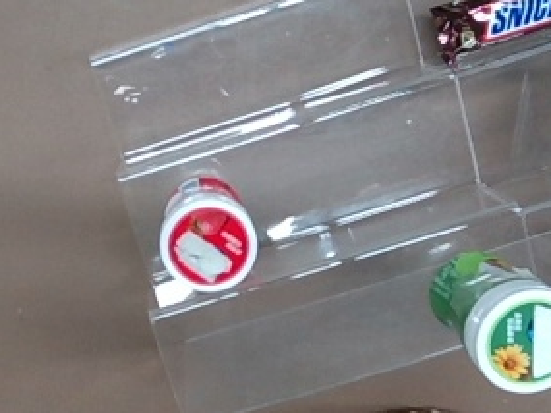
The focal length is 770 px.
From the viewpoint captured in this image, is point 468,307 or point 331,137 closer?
point 468,307

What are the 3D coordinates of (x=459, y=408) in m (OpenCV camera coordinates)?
(0.144, 0.160, 0.627)

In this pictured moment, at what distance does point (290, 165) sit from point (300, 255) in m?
0.068

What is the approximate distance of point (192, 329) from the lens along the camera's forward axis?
52.6 cm

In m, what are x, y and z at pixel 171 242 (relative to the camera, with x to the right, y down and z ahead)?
(-0.055, 0.019, 0.401)

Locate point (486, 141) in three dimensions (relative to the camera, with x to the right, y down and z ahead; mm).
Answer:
(154, -48, 591)

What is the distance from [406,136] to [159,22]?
20.0cm

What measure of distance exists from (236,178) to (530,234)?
0.669ft

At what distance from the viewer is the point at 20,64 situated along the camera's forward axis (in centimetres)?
54.1

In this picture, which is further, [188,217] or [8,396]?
[8,396]

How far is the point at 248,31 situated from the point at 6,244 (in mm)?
240

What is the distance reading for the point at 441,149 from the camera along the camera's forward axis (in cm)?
58.8

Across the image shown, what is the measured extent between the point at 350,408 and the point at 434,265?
16.0cm

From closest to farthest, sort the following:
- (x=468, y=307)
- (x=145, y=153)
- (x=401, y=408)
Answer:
(x=468, y=307) < (x=145, y=153) < (x=401, y=408)

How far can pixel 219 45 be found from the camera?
0.548m

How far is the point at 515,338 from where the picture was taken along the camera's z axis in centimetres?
36.5

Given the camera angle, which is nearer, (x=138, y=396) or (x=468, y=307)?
(x=468, y=307)

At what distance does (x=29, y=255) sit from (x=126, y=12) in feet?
0.642

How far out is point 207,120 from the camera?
0.559 meters

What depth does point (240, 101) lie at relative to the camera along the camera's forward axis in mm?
558

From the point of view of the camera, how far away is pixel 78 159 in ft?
1.827

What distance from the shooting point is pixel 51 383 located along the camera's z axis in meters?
0.588

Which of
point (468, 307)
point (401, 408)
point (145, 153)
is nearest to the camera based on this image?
point (468, 307)
